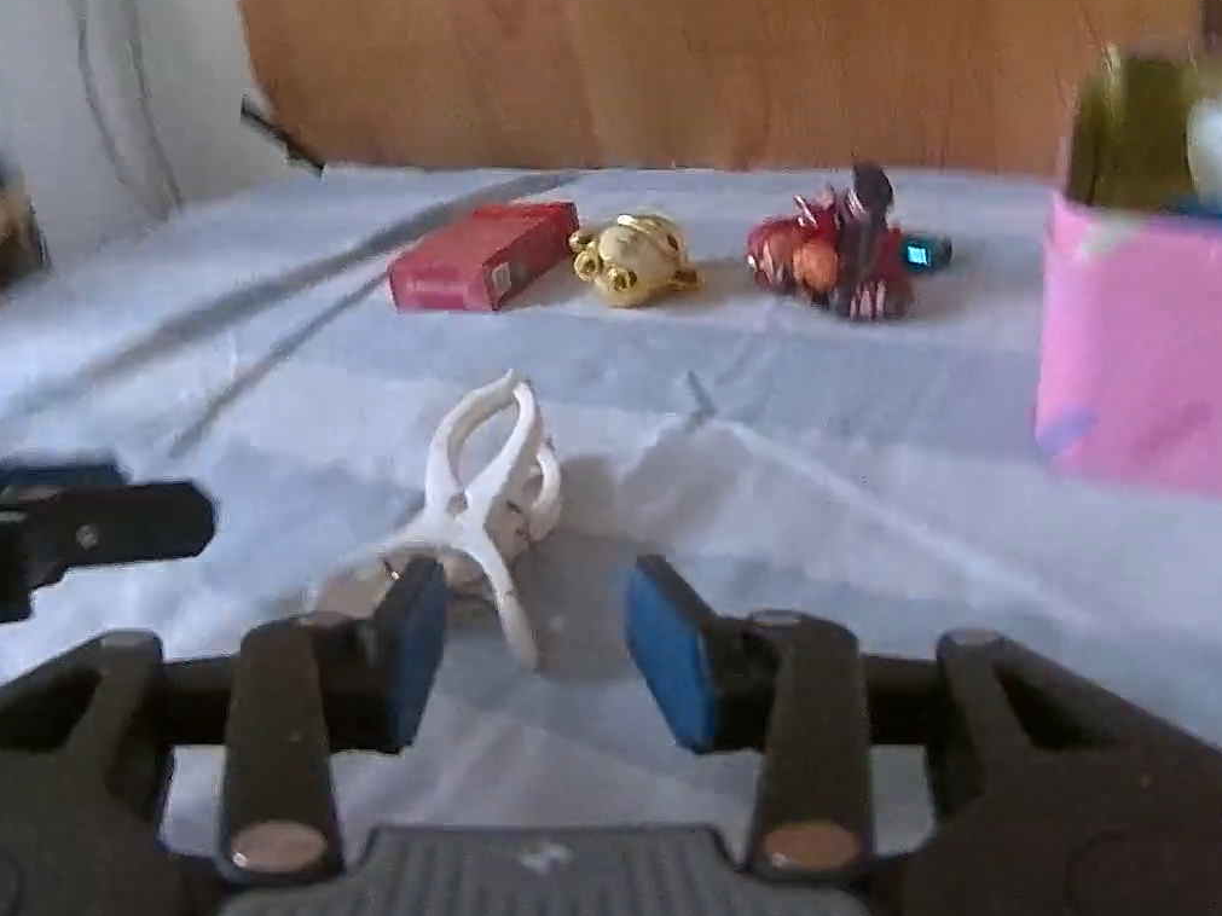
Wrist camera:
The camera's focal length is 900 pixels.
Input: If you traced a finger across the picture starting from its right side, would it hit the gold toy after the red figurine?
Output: yes
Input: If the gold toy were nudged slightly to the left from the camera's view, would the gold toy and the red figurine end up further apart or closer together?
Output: further apart
